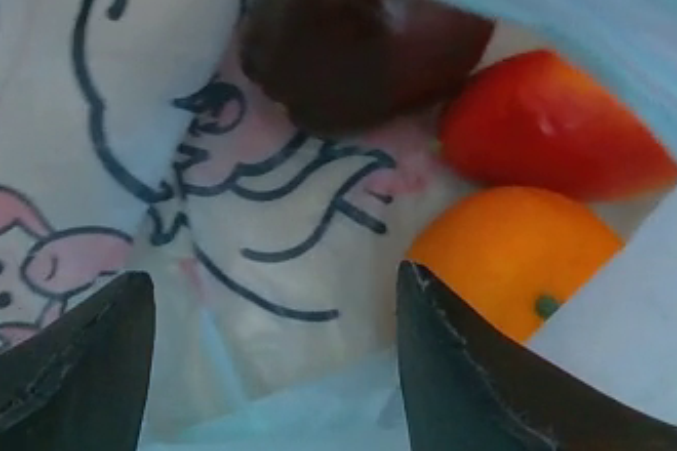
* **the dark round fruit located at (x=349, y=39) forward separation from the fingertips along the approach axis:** 4.2 in
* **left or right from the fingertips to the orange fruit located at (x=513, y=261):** right
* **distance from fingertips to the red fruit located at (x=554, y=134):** 4.8 in
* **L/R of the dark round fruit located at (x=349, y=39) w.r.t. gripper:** right
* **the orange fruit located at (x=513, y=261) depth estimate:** 9.2 in
